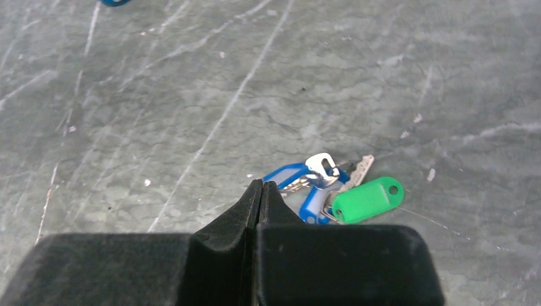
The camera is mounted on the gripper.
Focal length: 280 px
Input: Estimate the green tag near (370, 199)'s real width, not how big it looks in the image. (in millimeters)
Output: roughly 21 millimeters
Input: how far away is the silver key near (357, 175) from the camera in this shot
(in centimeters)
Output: roughly 19.2 centimeters
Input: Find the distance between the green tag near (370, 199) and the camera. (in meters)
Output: roughly 0.185 meters
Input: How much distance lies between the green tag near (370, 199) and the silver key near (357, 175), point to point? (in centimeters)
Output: roughly 1.8 centimeters
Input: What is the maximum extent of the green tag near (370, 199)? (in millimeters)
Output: roughly 49 millimeters
